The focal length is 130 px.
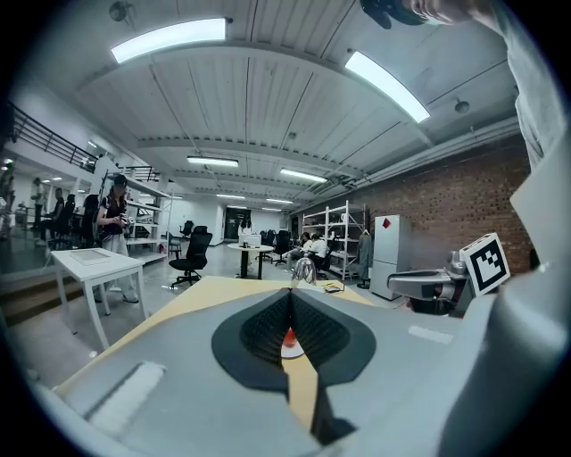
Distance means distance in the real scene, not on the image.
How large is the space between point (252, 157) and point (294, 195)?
259.8cm

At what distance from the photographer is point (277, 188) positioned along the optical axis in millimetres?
5033

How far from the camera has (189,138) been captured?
2.127 m

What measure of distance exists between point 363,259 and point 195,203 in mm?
5986

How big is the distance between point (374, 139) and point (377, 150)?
0.387 metres

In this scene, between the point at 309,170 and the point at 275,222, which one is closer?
the point at 309,170

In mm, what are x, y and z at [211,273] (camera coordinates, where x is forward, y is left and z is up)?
(2749, 1723, -1112)

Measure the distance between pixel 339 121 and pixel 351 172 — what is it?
63.68 inches

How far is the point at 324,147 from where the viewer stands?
2.469m

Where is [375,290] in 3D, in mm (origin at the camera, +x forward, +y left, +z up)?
(2134, -1665, -1241)

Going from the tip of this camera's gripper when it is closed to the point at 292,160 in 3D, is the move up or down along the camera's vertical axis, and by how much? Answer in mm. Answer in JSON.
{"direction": "up", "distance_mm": 1435}

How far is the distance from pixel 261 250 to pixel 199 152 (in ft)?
7.954

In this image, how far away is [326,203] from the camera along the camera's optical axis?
5.126m

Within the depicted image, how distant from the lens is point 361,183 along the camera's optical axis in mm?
3166

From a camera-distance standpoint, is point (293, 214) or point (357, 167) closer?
point (357, 167)

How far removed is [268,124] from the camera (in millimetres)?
1937

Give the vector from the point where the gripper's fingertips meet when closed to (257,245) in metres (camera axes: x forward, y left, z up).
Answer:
(2.587, 0.617, -0.373)

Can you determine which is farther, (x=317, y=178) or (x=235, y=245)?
(x=317, y=178)

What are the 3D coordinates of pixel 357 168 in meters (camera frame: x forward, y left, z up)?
(3.105, -1.816, 1.477)

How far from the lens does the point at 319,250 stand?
293.8 cm

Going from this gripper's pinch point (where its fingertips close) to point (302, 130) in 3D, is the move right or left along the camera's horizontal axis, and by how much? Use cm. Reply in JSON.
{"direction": "right", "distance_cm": 26.5}

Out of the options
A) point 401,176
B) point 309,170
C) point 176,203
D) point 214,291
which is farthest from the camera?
point 176,203

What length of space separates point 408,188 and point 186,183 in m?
6.700

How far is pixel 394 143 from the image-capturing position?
6.254 feet

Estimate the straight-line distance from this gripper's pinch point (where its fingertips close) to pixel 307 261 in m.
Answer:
0.699

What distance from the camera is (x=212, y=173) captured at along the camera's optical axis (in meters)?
3.522

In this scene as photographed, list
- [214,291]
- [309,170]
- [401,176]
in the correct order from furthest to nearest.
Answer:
[309,170] → [401,176] → [214,291]
